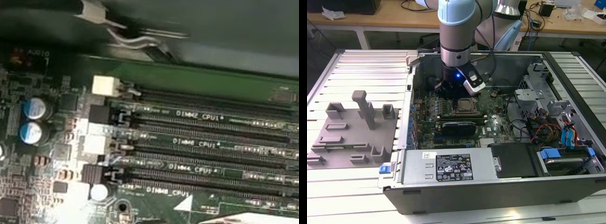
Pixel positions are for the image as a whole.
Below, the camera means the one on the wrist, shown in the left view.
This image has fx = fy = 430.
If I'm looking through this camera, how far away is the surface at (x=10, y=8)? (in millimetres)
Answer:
115 millimetres
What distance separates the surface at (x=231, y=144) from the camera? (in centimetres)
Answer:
16.3 centimetres
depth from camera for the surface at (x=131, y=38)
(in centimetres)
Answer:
14.8 centimetres
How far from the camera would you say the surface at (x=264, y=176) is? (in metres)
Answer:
0.161 metres
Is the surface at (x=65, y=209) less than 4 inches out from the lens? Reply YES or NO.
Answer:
NO
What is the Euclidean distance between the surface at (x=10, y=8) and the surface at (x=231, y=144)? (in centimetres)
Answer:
9.0 centimetres
